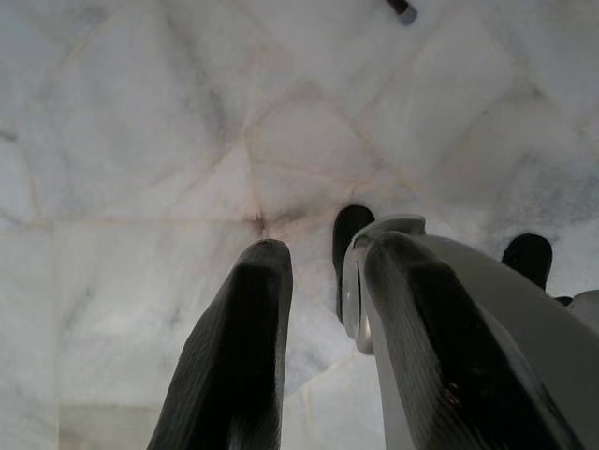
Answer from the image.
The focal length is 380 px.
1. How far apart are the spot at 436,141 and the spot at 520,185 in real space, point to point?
Approximately 154mm.
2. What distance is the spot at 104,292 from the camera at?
Approximately 670mm.
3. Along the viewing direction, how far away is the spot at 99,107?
Approximately 657mm.
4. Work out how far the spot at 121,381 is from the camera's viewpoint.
Approximately 675mm.
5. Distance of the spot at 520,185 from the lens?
Approximately 622mm.
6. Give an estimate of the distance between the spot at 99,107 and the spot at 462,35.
Approximately 621mm.
